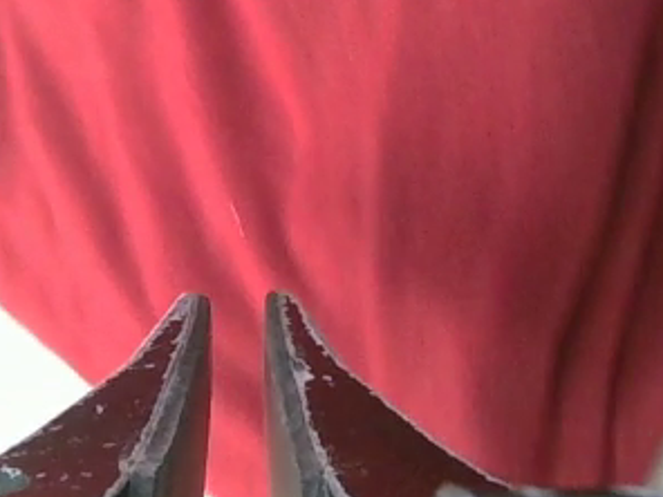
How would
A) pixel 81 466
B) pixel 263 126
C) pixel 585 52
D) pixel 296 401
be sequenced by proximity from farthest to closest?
1. pixel 263 126
2. pixel 585 52
3. pixel 296 401
4. pixel 81 466

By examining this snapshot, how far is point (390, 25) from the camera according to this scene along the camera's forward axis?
0.511 feet

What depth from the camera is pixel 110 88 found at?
0.705ft

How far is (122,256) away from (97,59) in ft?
0.172

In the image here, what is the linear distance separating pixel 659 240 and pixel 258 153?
82 millimetres

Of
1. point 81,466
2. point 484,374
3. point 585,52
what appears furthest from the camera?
point 484,374

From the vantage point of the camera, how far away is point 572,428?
16.1 centimetres

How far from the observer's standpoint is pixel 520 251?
15.3 cm

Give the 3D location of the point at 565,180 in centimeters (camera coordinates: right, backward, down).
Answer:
(3.8, -14.6, -1.1)

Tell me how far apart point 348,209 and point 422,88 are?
0.030 metres

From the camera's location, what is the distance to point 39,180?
0.821 ft

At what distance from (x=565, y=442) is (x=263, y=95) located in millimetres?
89

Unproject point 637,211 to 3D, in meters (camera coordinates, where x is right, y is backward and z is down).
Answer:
(0.048, -0.142, -0.006)

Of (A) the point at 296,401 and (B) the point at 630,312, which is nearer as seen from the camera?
(A) the point at 296,401

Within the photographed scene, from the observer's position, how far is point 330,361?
11.5 centimetres

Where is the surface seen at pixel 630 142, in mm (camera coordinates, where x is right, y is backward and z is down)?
(47, -141, -17)

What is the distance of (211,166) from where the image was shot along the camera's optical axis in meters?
0.195

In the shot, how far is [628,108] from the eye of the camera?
0.139m

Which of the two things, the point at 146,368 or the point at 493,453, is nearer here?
the point at 146,368

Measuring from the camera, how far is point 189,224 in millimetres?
210

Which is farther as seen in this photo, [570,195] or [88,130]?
[88,130]

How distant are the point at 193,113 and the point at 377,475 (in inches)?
5.05

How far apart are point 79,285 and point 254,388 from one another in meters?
0.070
